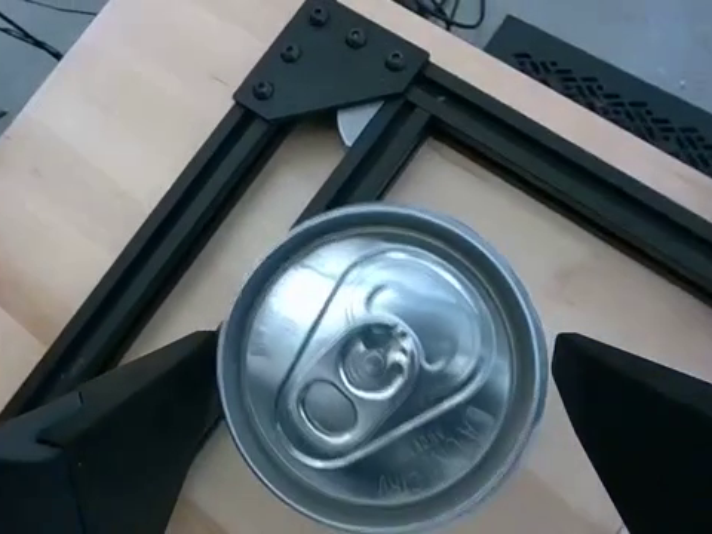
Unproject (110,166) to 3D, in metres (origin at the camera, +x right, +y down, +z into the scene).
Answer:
(-0.119, -0.048, 0.228)

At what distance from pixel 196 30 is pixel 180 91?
33mm

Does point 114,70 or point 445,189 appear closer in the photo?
point 445,189

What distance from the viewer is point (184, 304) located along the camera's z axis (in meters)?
0.21

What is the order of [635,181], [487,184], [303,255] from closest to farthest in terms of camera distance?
1. [303,255]
2. [635,181]
3. [487,184]

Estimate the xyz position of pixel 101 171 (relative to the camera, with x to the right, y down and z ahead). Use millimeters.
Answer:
(-123, -46, 228)

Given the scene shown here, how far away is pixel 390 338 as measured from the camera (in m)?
0.09

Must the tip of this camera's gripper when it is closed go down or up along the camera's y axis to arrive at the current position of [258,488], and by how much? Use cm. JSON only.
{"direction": "down", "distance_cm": 7.3}

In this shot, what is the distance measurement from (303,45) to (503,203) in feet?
0.36

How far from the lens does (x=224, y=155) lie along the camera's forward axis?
203 millimetres

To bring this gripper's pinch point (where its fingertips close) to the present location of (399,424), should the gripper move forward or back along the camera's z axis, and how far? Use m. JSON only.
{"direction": "back", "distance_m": 0.027}

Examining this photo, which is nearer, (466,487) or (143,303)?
(466,487)

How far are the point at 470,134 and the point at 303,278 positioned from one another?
0.431ft

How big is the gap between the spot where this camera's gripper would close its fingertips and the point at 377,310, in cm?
2.5

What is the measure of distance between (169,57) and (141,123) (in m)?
0.04

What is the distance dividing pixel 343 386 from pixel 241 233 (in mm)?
145

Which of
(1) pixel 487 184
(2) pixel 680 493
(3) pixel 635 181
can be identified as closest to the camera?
(2) pixel 680 493

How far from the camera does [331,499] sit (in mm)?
83

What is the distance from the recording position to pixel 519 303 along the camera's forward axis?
3.32 inches

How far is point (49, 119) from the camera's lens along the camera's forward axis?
23.8 centimetres

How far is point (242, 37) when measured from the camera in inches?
9.14

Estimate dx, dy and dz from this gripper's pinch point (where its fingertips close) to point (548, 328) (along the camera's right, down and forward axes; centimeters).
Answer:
(7.2, 0.5, 8.9)

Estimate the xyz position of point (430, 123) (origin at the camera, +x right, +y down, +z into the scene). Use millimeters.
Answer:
(32, -60, 205)

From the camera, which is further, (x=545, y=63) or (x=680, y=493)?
(x=545, y=63)

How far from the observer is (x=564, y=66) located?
20.02 inches

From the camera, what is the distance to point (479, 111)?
19.9cm
